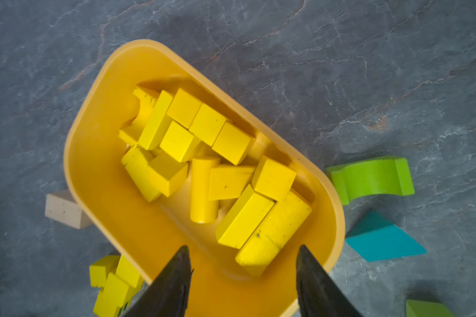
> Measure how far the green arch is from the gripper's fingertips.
Looks like 0.143 m.
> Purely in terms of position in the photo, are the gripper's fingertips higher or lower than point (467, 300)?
In the photo, the gripper's fingertips appear higher than point (467, 300).
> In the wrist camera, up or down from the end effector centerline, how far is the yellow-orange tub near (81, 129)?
I'd say 0.016 m up.
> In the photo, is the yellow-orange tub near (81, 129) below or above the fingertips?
In the photo, the yellow-orange tub near (81, 129) is above the fingertips.
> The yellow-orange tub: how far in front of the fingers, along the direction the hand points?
About 0.116 m, forward only.
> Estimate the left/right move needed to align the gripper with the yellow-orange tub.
It's 0.159 m left.
